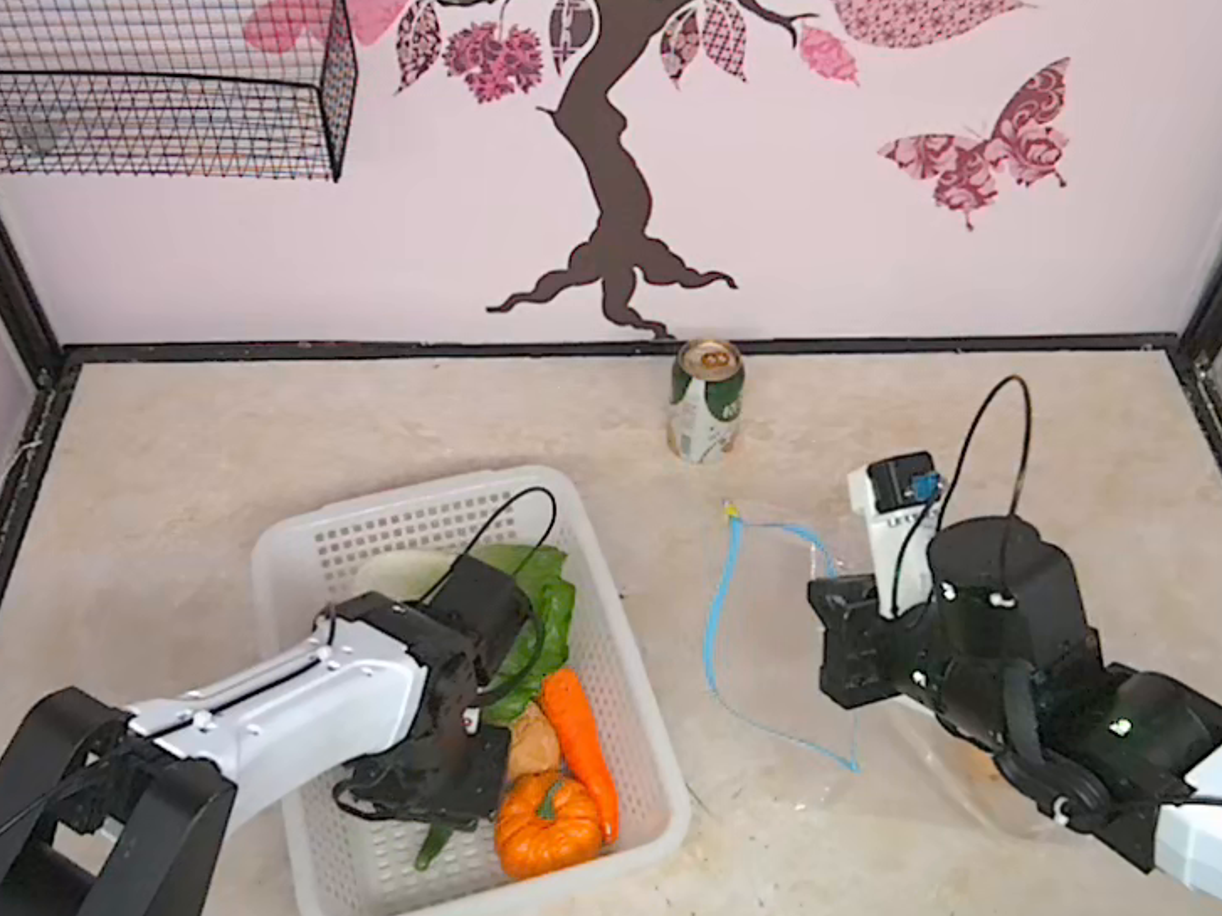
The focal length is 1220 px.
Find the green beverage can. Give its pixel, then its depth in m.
(705, 399), 1.067 m
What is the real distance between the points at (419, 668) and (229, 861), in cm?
25.5
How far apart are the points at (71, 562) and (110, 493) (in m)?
0.08
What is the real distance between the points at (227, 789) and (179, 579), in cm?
63.3
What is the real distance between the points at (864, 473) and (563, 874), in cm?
32.7
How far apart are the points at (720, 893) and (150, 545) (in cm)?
58.2
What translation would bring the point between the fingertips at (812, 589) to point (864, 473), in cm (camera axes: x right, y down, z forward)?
1.2, -7.8, -9.6
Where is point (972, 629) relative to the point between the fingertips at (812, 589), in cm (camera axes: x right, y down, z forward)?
4.2, 0.0, -20.0
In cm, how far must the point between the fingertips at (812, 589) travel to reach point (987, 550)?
20.9
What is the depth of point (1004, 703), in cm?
60.1
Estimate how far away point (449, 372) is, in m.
1.23
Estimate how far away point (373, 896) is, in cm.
89.9
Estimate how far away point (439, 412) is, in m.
1.19
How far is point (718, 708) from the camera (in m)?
0.83
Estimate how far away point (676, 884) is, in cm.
89.6
